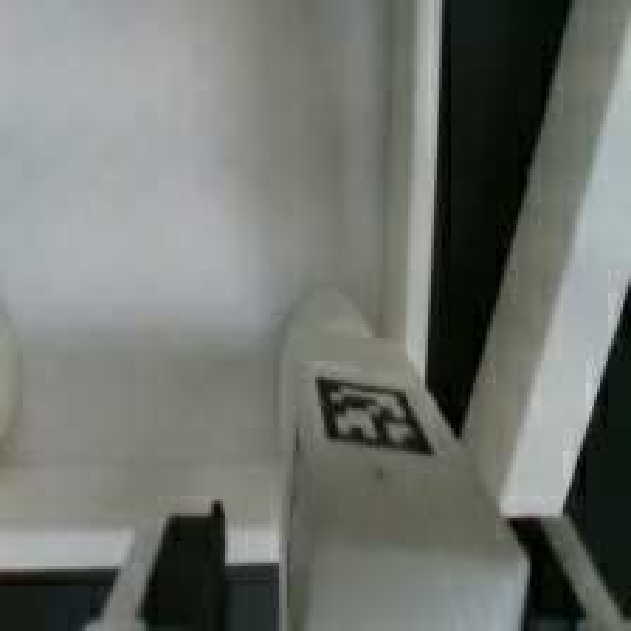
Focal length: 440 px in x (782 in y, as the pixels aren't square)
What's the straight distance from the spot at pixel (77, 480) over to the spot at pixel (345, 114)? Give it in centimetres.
Roughly 11.0 centimeters.
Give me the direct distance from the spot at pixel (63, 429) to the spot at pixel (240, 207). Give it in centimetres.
Roughly 7.2 centimeters.
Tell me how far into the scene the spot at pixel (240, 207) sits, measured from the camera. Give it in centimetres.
I'd say 14.4 centimeters.
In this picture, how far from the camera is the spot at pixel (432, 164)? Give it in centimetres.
Somewhere near 13.9 centimeters.
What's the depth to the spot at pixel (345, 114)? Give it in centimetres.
Around 14.3 centimeters.
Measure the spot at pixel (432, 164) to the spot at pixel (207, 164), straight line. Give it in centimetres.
~7.1 centimeters
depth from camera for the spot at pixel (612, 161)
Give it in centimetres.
12.8 centimeters from the camera.
